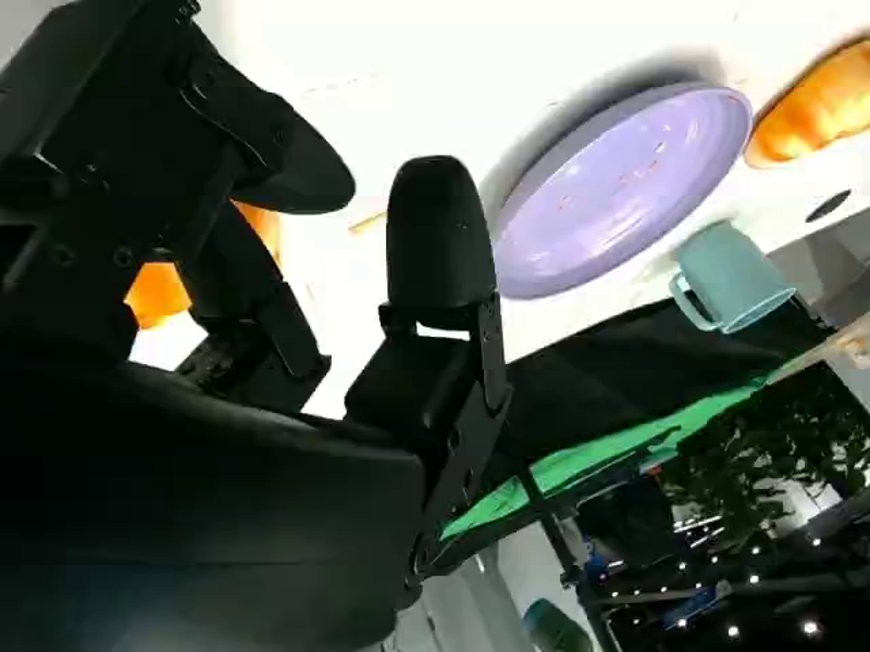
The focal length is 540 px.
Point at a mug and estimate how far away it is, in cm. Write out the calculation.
Location: (738, 285)
Endpoints: (688, 315), (760, 249)
Size in the image = √((760 − 688)² + (315 − 249)²) = 98 px
Actual size ≈ 9.2 cm
Distance = focal length × actual size ÷ size in the image = 540 × 9.2 ÷ 98 = 50.7 cm
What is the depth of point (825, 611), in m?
4.808
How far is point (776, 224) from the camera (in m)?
0.633
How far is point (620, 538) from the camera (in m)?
3.260
